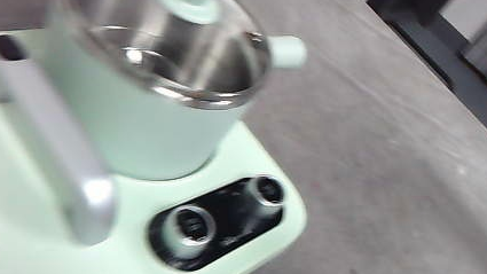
(1) Tell me the distance between the camera and the knob at x=189, y=228.
Solution: Roughly 36.2 cm.
(2) The lid — depth?
Solution: Roughly 35.4 cm.
(3) What would you say the width of the knob at x=189, y=228 is?
Solution: Roughly 3.8 cm.
